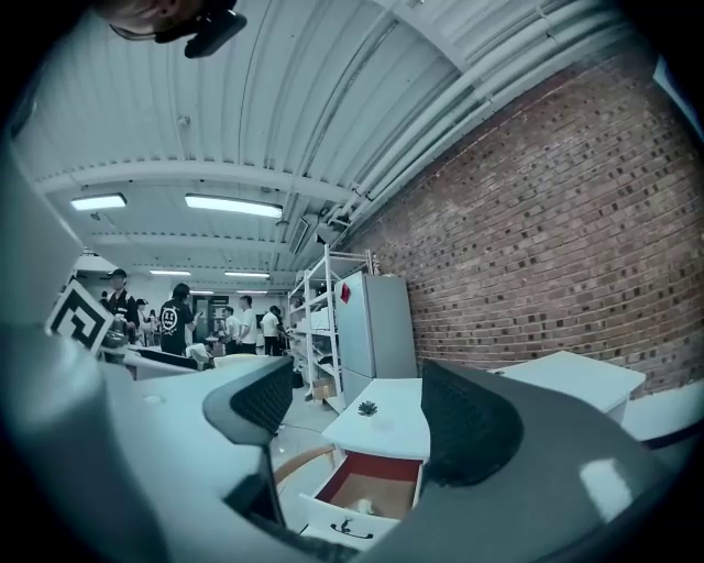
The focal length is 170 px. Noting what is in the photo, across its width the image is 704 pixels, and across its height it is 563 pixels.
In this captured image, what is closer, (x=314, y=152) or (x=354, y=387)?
(x=354, y=387)

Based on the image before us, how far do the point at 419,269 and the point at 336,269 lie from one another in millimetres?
1116

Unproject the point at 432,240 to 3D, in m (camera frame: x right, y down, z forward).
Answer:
(0.695, -0.338, 1.340)

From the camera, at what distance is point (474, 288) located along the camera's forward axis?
1028 mm

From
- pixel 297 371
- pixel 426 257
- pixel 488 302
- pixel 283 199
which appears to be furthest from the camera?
pixel 297 371

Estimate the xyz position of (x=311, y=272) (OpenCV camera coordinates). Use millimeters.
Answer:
(-574, -96, 2261)

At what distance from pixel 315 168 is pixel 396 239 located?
4.105 feet

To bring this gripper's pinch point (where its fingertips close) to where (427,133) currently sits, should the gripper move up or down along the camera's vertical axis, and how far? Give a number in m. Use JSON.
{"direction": "up", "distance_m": 1.241}

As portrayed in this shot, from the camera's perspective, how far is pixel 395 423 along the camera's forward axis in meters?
0.46

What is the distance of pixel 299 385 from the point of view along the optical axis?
2.42 meters

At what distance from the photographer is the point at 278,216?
1.86 metres

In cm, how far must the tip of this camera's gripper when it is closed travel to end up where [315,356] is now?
254.2

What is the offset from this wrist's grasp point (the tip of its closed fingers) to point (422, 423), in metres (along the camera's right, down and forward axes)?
(0.241, 0.434, 0.318)

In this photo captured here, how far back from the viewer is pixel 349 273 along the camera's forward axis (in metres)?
2.42

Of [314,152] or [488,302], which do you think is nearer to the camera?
[488,302]

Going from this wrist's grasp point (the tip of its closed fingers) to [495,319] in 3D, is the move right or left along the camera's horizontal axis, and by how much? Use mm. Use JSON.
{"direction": "right", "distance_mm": 955}

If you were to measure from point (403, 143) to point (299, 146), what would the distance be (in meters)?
1.02

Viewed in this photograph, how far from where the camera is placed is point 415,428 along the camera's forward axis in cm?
41.2

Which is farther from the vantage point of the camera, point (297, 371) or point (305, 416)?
point (297, 371)

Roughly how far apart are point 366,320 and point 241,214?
2.52m

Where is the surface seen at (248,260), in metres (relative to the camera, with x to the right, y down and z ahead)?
(-2.698, -0.488, 3.824)

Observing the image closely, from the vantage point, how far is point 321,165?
166.3 centimetres

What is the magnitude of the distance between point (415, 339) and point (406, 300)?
0.39m

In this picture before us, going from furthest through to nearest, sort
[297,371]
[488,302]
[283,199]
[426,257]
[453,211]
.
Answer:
[297,371] → [283,199] → [426,257] → [453,211] → [488,302]

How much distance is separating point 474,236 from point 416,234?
562 mm

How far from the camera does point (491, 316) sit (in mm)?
914

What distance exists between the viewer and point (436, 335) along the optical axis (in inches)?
50.49
